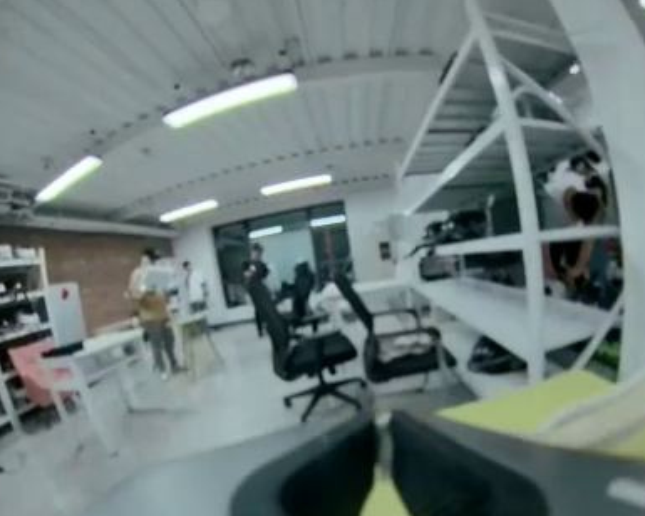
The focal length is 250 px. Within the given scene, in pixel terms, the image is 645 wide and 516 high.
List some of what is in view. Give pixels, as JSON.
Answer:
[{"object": "bunched bag", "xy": [644, 396]}]

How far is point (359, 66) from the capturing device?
2043mm

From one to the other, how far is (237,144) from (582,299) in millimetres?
4133

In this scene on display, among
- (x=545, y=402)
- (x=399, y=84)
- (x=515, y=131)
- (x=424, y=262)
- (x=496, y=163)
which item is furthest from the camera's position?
(x=424, y=262)

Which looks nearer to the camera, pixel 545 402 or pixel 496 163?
pixel 545 402

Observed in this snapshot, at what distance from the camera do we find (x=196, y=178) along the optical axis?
4.313 meters

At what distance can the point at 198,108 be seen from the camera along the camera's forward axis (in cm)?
198.3

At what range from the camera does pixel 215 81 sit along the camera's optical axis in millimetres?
2164

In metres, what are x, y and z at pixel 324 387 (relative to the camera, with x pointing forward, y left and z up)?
(1.650, 0.015, -0.915)

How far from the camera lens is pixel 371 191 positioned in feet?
17.057

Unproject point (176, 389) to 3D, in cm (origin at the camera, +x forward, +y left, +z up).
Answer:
(253.9, 171.8, -141.9)

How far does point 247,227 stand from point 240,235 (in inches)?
10.11

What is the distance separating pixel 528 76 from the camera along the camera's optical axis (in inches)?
34.58

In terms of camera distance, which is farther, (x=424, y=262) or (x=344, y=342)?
(x=424, y=262)

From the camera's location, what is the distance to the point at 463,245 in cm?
118.0

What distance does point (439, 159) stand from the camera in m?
2.134

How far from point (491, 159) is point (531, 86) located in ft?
1.523

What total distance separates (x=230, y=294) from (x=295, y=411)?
14.628 ft
